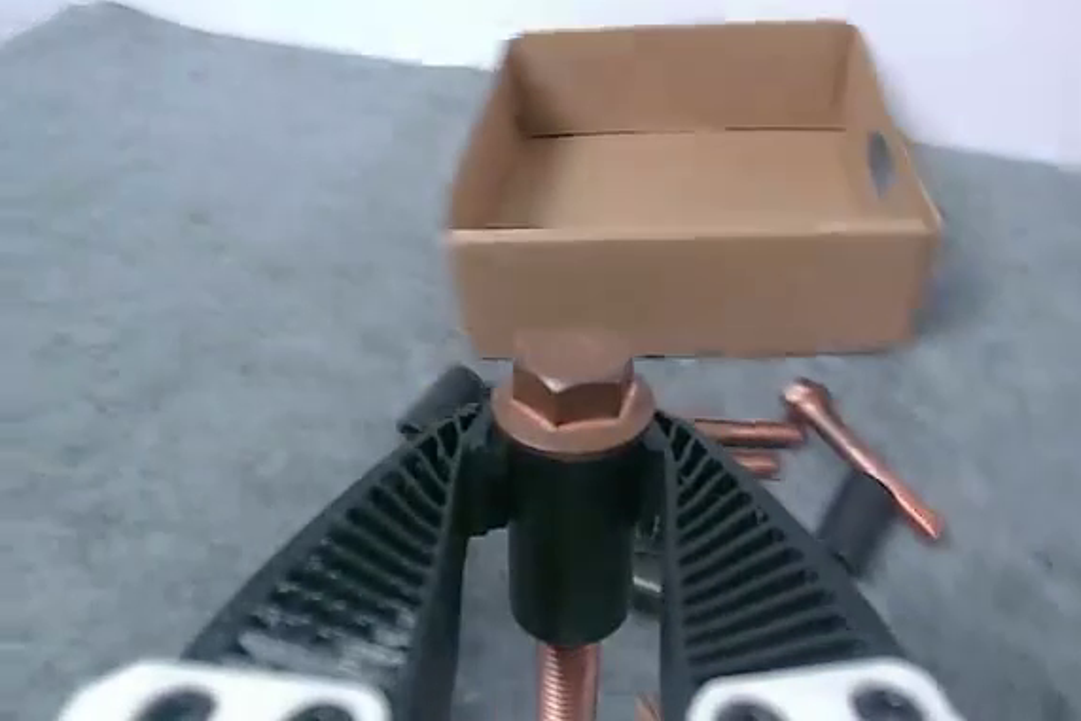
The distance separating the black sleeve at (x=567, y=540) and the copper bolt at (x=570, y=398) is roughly 2.3 cm.
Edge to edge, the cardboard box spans 19.8 cm.
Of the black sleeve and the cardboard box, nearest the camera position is the black sleeve.
